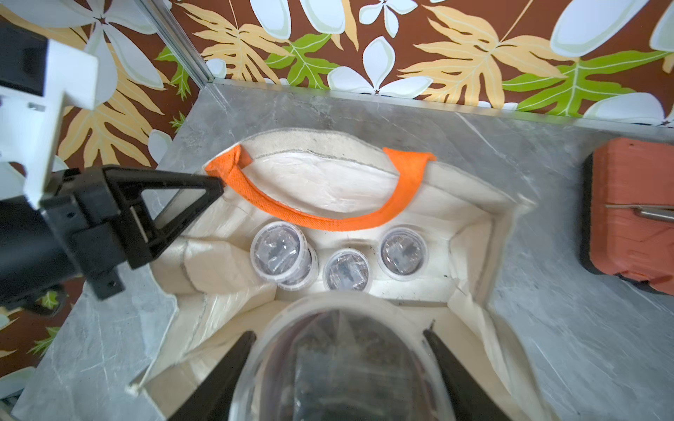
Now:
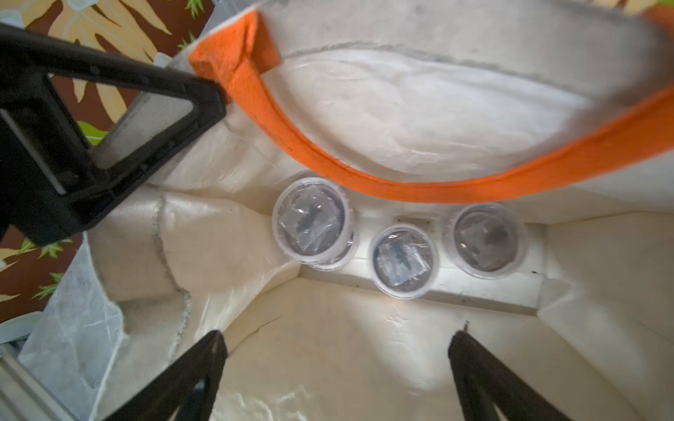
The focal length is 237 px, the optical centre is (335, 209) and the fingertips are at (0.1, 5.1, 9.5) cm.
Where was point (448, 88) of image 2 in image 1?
[340, 168]
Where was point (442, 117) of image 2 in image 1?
[342, 181]
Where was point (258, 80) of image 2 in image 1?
[241, 173]
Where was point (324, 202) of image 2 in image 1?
[286, 237]
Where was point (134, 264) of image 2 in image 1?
[173, 278]
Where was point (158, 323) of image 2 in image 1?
[191, 307]
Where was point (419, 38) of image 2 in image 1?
[318, 149]
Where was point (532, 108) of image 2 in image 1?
[376, 177]
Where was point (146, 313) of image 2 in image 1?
[186, 299]
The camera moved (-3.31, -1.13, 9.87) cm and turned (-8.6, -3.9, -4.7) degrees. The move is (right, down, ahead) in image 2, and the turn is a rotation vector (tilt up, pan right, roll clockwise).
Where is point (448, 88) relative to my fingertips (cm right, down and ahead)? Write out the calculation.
Same point in image 1: (340, 168)
Lens distortion: small
Corrected for the turn = (340, 168) rotated by (8.6, 3.9, 4.7) degrees = (362, 131)
Parallax in x = 362 − 448 = -86 px
Pixels from centre = 362 − 335 = 27 px
Depth = (focal length × move right − pixels from centre × move ahead) ÷ parallax = (237 × (-3.31) − 27 × 9.87) ÷ (-86) = (-784.47 − 266.49) ÷ (-86) = -1050.96 ÷ (-86) = 12.2 cm
Right of the camera ≈ 5.8 cm
Down from the camera ≈ -5.8 cm
Offset = (right, down, depth) − fingertips = (5.8, -5.8, 12.2) − (0.1, 5.1, 9.5) = (5.7, -10.9, 2.7) cm
Would closing now pinch that exact spot? no
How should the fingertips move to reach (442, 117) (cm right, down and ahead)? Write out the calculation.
Same point in image 1: (342, 181)
Lens distortion: small
Corrected for the turn = (342, 181) rotated by (8.6, 3.9, 4.7) degrees = (363, 145)
Parallax in x = 363 − 442 = -79 px
Pixels from centre = 363 − 335 = 28 px
Depth = (focal length × move right − pixels from centre × move ahead) ÷ parallax = (237 × (-3.31) − 28 × 9.87) ÷ (-79) = (-784.47 − 276.36) ÷ (-79) = -1060.83 ÷ (-79) = 13.4 cm
Right of the camera ≈ 6.1 cm
Down from the camera ≈ -4.9 cm
Offset = (right, down, depth) − fingertips = (6.1, -4.9, 13.4) − (0.1, 5.1, 9.5) = (6.0, -10.0, 3.9) cm
Would closing now pinch that exact spot? no
